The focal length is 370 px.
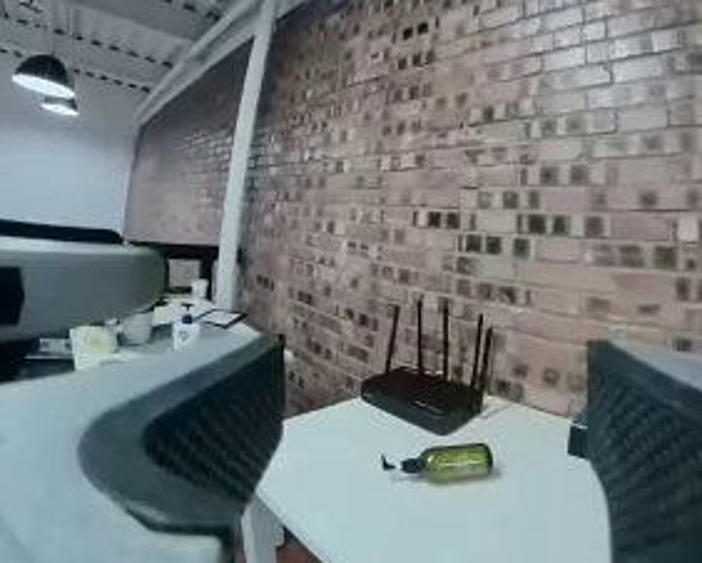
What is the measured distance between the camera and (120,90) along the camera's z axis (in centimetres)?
450.2

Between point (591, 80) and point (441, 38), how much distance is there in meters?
0.54

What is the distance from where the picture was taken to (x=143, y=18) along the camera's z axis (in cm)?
260.1

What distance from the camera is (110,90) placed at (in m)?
4.42

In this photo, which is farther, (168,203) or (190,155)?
(168,203)

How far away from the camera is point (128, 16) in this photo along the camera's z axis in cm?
252.5

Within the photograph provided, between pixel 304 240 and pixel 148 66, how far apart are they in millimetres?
4332

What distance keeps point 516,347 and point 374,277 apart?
1.761 feet

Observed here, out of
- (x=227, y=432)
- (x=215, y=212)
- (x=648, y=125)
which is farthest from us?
(x=215, y=212)

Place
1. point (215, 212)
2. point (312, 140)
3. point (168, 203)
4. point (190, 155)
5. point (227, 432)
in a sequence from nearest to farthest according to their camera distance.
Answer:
point (227, 432) < point (312, 140) < point (215, 212) < point (190, 155) < point (168, 203)

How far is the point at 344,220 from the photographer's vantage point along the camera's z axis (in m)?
1.40

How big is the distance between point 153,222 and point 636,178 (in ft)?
14.67

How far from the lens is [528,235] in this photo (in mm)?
845

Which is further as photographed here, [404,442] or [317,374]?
[317,374]

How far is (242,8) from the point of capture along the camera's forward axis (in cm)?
201.2

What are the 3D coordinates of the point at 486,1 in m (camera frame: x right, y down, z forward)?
(0.386, -0.818, 0.850)

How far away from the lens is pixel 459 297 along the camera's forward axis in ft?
3.35

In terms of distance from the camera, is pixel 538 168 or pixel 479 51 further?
pixel 479 51

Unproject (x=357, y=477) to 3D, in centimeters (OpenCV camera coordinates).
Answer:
(0.2, 33.8, 66.5)

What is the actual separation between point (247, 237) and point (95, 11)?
97.67 inches

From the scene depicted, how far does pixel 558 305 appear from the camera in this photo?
802 mm

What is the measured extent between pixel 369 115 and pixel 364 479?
3.694ft

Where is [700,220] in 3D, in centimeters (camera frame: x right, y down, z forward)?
(66.9, -6.9, 53.9)
